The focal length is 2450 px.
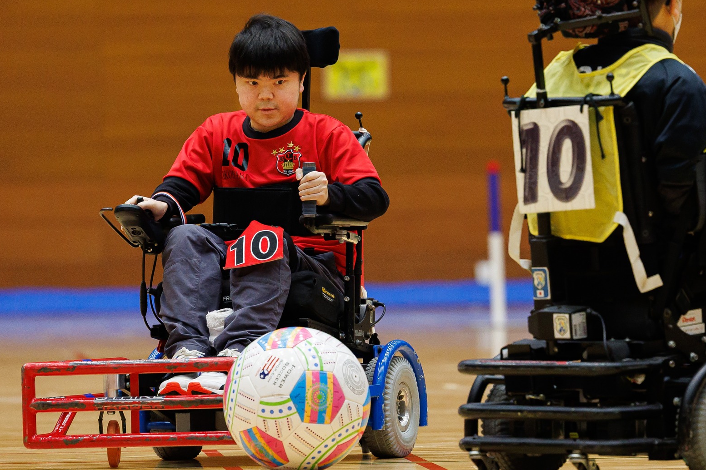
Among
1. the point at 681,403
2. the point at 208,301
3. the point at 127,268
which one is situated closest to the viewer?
the point at 681,403

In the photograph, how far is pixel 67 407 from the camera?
7.12 metres

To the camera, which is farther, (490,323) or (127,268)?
(127,268)

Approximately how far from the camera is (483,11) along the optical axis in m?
27.6

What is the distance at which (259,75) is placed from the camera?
316 inches

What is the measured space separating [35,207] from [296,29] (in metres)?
19.3

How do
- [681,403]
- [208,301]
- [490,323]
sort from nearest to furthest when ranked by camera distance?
[681,403] < [208,301] < [490,323]

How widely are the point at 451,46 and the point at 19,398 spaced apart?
16867mm

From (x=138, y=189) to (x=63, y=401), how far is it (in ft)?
66.2

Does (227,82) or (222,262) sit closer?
(222,262)

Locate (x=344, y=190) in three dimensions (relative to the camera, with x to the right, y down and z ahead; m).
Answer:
(-0.03, -0.14, 7.62)

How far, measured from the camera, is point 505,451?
638cm

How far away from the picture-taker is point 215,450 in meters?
8.46

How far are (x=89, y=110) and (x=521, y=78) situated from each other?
4.89 meters

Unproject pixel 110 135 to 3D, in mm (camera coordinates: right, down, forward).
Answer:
(-2701, -1115, 27310)

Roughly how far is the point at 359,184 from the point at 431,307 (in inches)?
687

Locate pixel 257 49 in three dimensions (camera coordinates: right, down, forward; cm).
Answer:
(-31, -60, 794)

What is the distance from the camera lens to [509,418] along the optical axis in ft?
21.3

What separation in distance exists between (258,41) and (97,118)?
19.5 meters

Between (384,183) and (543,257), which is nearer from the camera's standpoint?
(543,257)

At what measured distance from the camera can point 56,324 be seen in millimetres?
22137

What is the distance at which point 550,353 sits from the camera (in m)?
6.53

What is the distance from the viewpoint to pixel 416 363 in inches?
322
